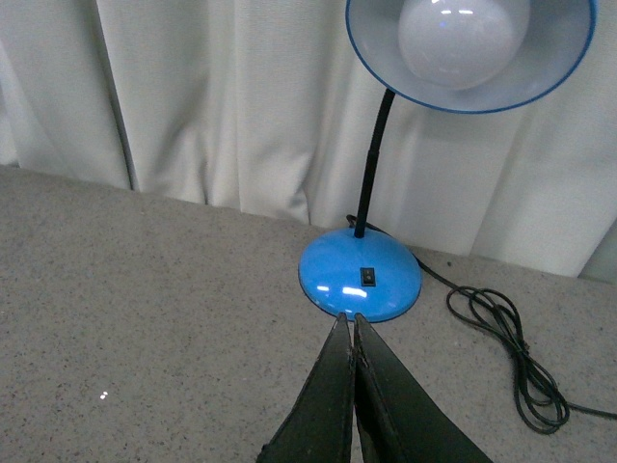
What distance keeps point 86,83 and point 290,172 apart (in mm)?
272

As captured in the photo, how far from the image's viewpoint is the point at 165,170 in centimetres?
53.3

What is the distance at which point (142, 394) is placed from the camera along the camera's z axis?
327 millimetres

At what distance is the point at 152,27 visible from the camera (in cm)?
40.5

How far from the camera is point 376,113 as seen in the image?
401 millimetres

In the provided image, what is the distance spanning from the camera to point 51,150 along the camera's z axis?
54.1cm

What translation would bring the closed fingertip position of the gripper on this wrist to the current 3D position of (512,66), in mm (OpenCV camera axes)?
(102, -114, 104)

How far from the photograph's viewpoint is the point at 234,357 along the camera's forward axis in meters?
0.359

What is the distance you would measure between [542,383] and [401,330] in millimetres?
129

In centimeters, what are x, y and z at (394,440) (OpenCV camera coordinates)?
(1.5, 3.5, 6.5)

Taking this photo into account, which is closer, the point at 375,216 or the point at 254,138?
the point at 254,138

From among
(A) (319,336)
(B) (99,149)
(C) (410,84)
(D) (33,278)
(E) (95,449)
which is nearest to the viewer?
(C) (410,84)

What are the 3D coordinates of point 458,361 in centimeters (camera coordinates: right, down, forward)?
(14.3, 12.0, 36.5)

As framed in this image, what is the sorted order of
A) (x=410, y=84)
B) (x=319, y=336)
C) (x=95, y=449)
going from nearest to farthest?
(x=410, y=84)
(x=95, y=449)
(x=319, y=336)

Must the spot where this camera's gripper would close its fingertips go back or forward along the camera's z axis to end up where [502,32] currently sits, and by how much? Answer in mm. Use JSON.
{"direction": "forward", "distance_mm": 73}

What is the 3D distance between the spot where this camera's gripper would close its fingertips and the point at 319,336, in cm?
29.2

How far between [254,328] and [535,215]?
1.131 ft

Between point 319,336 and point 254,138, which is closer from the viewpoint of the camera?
point 319,336

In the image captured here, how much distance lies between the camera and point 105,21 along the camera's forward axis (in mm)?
393

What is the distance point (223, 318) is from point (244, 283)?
5.3cm

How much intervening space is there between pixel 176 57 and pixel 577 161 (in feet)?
1.474

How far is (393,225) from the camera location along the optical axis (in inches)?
18.99

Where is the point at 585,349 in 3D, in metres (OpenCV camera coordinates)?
(0.279, 0.114, 0.382)

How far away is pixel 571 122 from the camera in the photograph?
37.5 cm

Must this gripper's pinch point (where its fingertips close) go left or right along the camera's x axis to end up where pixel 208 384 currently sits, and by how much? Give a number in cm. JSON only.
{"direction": "left", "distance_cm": 9.6}

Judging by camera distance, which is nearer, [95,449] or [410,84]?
[410,84]

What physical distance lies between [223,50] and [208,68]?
0.121ft
